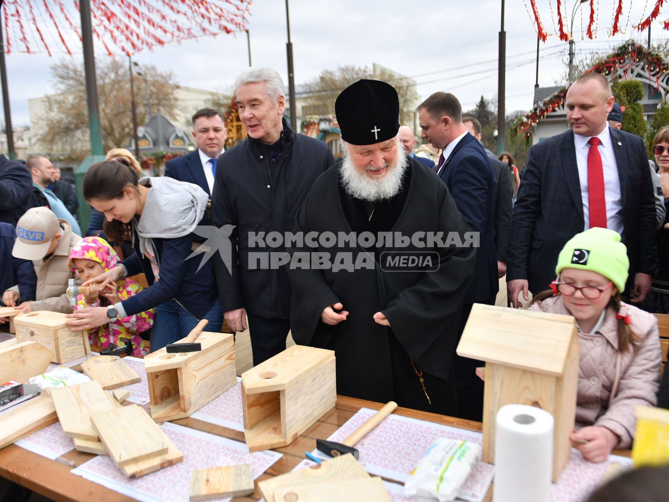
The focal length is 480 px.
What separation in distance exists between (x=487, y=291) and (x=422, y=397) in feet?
3.76

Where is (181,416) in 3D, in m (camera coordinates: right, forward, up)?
(-0.54, 1.69, -0.58)

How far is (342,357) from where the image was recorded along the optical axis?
2155mm

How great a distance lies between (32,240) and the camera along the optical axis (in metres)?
2.76

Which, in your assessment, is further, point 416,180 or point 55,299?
point 55,299

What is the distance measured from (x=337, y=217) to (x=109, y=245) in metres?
1.72

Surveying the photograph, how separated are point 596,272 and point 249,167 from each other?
1.76 meters

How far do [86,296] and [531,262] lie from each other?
8.42 feet

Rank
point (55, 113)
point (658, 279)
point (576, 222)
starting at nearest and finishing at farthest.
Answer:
point (576, 222)
point (658, 279)
point (55, 113)

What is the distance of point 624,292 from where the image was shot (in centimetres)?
289

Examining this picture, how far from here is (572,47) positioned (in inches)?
685

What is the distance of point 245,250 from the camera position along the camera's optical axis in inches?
104

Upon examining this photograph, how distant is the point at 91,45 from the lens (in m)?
5.43

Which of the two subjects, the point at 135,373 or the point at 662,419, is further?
the point at 135,373

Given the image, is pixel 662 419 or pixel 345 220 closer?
pixel 662 419

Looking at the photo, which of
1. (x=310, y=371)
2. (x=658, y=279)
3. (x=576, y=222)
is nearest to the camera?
(x=310, y=371)

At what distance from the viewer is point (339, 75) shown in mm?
38475

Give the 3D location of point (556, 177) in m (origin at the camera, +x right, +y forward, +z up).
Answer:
(1.28, 2.79, 0.42)

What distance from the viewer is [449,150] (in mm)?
3331

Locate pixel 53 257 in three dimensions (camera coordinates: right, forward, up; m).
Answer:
(-1.75, 2.98, -0.04)

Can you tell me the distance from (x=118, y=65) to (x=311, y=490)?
3634cm

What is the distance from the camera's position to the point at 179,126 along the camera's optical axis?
42.8 metres

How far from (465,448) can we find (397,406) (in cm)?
38
